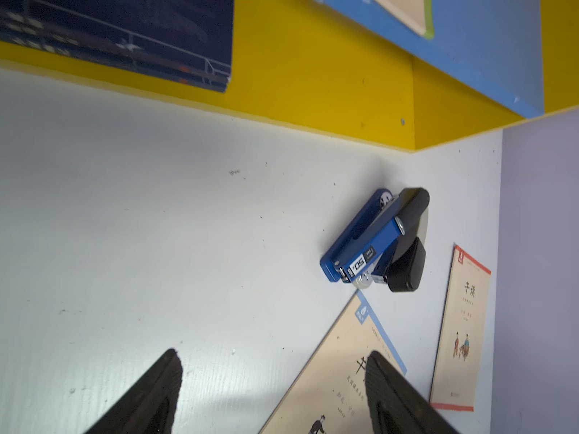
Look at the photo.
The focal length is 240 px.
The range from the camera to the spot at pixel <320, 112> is 29 cm.
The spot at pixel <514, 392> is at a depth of 56 cm.
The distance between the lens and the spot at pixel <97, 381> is 17 cm.
